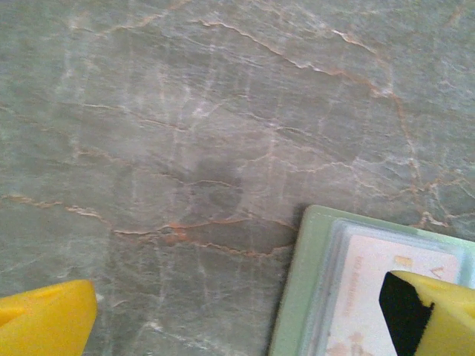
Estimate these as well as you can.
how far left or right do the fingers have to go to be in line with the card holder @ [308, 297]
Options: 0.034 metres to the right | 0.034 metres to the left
0.034 metres to the right
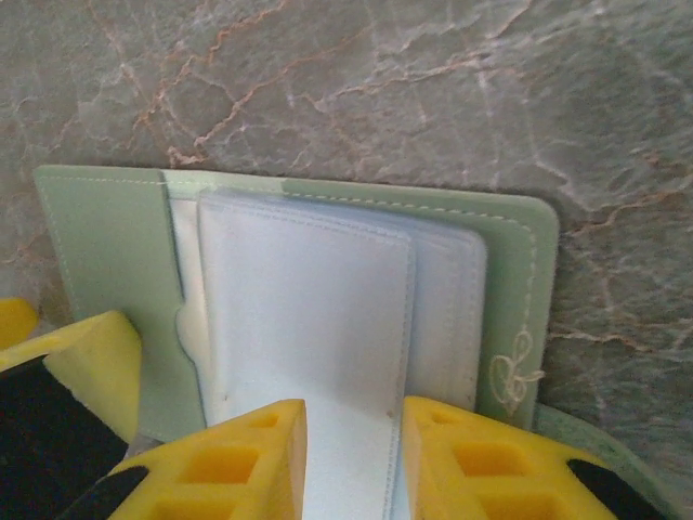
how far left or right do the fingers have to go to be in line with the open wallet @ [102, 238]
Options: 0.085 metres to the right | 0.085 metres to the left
0.085 metres to the left
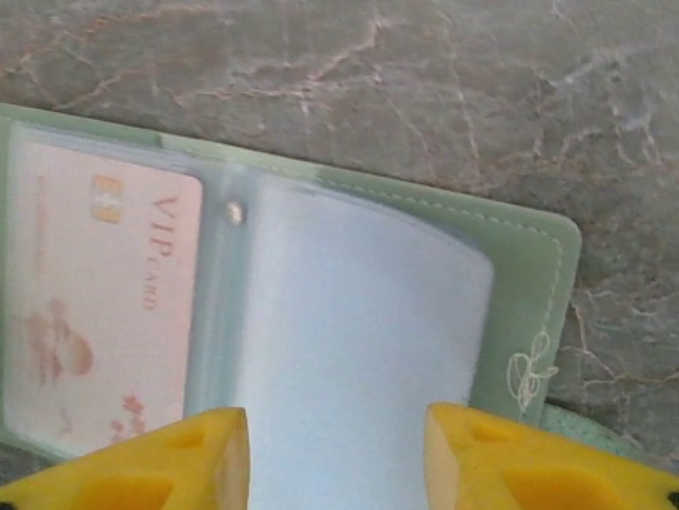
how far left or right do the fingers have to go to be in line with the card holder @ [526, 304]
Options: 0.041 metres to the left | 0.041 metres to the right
0.041 metres to the right
